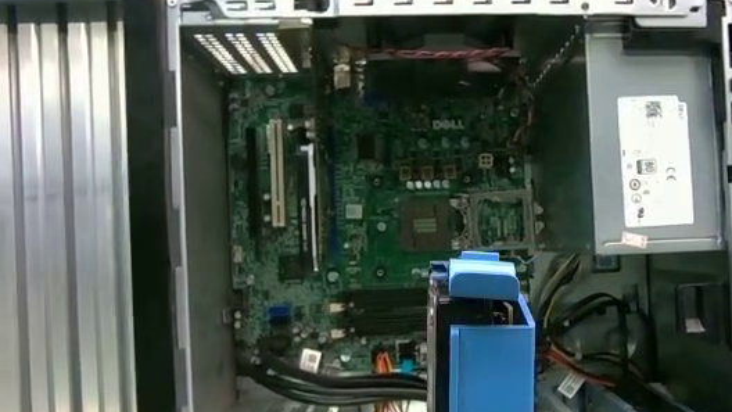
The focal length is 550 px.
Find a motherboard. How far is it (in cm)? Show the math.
Location: (380, 171)
Endpoints: (231, 217), (536, 212)
Size in pixels = √((536 - 231)² + (217 - 212)²) = 305 px
Physical size ≈ 24.6 cm
Distance from the camera = focal length · physical size / size in pixels = 550 · 24.6 / 305 = 44.4 cm
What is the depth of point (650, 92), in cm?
32.7
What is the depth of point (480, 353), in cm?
12.9
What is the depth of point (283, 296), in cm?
44.5
